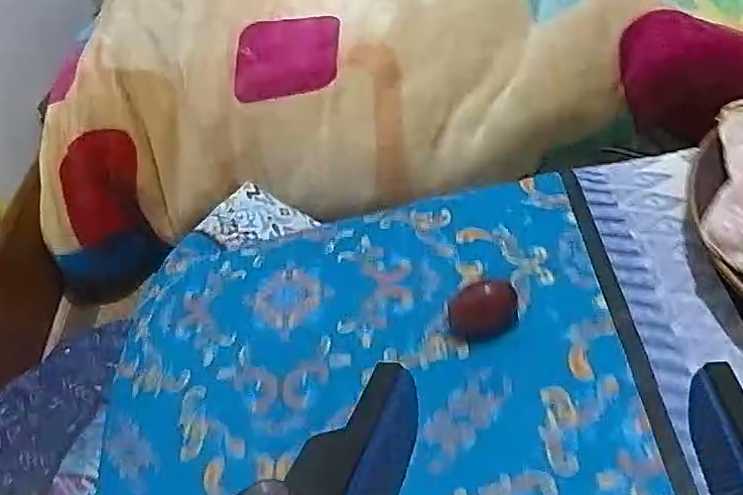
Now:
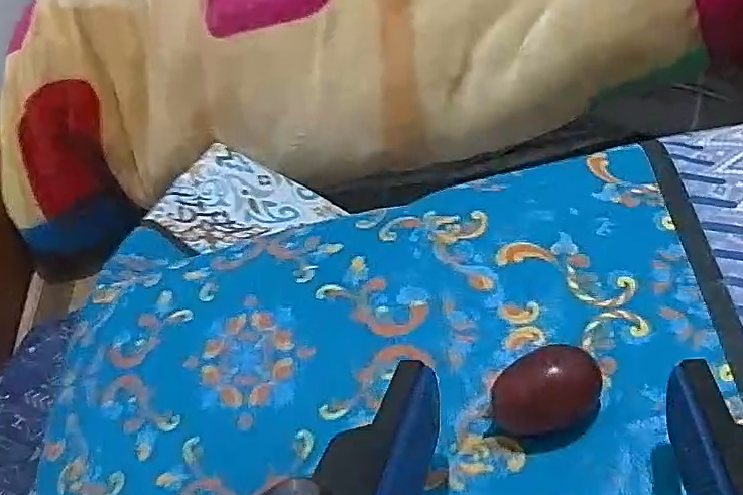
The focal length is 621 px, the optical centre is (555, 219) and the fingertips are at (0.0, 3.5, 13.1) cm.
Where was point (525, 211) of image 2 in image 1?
[476, 211]
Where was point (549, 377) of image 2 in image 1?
[486, 294]
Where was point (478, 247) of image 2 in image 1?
[444, 231]
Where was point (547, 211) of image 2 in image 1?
[491, 211]
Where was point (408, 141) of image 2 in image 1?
[397, 189]
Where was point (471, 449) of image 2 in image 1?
[435, 344]
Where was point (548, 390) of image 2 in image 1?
[485, 301]
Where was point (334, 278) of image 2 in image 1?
[348, 249]
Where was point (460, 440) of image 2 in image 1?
[428, 338]
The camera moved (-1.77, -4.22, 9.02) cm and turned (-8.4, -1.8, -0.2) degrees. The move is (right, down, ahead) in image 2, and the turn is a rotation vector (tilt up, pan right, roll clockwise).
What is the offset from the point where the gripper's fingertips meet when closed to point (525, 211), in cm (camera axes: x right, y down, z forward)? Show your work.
Match in image 1: (476, 211)
Lens distortion: small
Corrected for the turn = (476, 211) rotated by (8.4, 1.8, 0.2) degrees = (495, 119)
Parallax in y = 119 - 211 = -92 px
Pixels from centre = 119 - 219 = -100 px
Depth = (focal length × move down - pixels from centre × move ahead) / parallax = (621 × (-4.22) - (-100) × 9.02) / (-92) = (-2620.62 - (-902)) / (-92) = -1718.62 / (-92) = 18.7 cm
Right of the camera = (x - centre x) × depth / focal length = (525 - 555) × 18.7 / 621 = -0.9 cm
Down from the camera = (y - centre y) × depth / focal length = (211 - 219) × 18.7 / 621 = -0.2 cm
Offset = (right, down, depth) - fingertips = (-0.9, -0.2, 18.7) - (0.0, 3.5, 13.1) = (-0.9, -3.7, 5.6) cm
Would the fingertips close on that exact spot? no
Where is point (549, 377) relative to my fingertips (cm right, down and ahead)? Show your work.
Match in image 1: (486, 294)
Lens distortion: small
Corrected for the turn = (486, 294) rotated by (8.4, 1.8, 0.2) degrees = (506, 202)
Parallax in y = 202 - 377 = -175 px
Pixels from centre = 202 - 219 = -17 px
Depth = (focal length × move down - pixels from centre × move ahead) / parallax = (621 × (-4.22) - (-17) × 9.02) / (-175) = (-2620.62 - (-153.34)) / (-175) = -2467.28 / (-175) = 14.1 cm
Right of the camera = (x - centre x) × depth / focal length = (549 - 555) × 14.1 / 621 = -0.1 cm
Down from the camera = (y - centre y) × depth / focal length = (377 - 219) × 14.1 / 621 = 3.6 cm
Offset = (right, down, depth) - fingertips = (-0.1, 3.6, 14.1) - (0.0, 3.5, 13.1) = (-0.1, 0.1, 1.0) cm
Would the fingertips close on that exact spot? maybe
